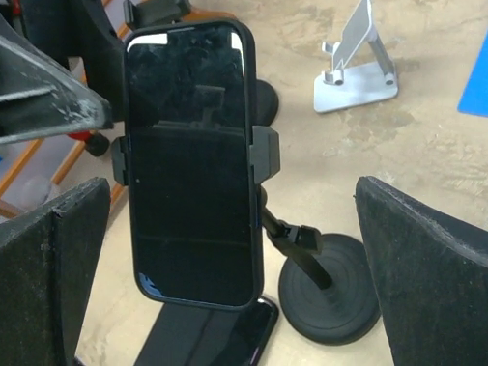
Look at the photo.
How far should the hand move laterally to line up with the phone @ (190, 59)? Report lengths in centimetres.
My estimate is 2.2 cm left.
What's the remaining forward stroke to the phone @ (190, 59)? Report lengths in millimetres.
89 mm.
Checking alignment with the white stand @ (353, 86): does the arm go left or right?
I'd say right.
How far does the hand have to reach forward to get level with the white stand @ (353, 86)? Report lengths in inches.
That'd be 12.7 in.
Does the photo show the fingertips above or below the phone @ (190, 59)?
The fingertips appear below the phone @ (190, 59) in the photo.
